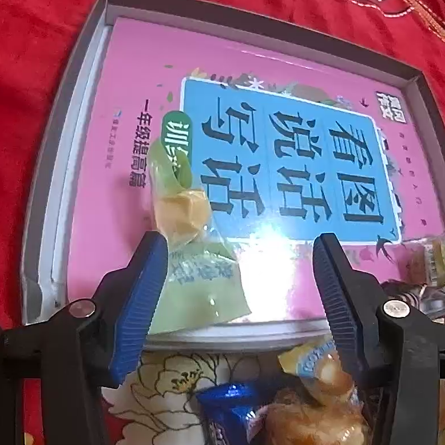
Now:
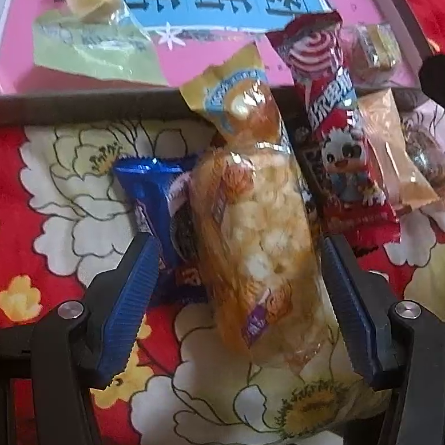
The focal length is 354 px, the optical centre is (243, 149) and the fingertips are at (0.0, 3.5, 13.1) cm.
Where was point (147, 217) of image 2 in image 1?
[225, 438]
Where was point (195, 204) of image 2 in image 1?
[273, 439]
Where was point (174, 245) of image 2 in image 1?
out of view
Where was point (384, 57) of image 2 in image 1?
[442, 275]
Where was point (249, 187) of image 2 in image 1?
out of view
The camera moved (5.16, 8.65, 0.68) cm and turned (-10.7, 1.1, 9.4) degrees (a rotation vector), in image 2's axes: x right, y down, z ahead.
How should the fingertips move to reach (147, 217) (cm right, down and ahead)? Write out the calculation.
Same point in image 1: (225, 438)
Lens distortion: too large to triangulate
Depth by eye ≈ 14.9 cm
Right of the camera ≈ -4.2 cm
Down from the camera ≈ 3.0 cm
From the fingertips = (right, down, depth) − fingertips = (-4.2, 3.0, 14.9) − (0.0, 3.5, 13.1) = (-4.2, -0.5, 1.8) cm
Would the fingertips close on that exact spot? no
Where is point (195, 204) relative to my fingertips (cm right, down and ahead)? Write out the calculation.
Same point in image 1: (273, 439)
Lens distortion: too large to triangulate
Depth by eye ≈ 13.8 cm
Right of the camera = (x − centre x) × depth / focal length = (195 − 243) × 13.8 / 354 = -1.9 cm
Down from the camera = (y − centre y) × depth / focal length = (204 − 149) × 13.8 / 354 = 2.1 cm
From the fingertips = (right, down, depth) − fingertips = (-1.9, 2.1, 13.8) − (0.0, 3.5, 13.1) = (-1.9, -1.4, 0.7) cm
Would the fingertips close on that exact spot? maybe
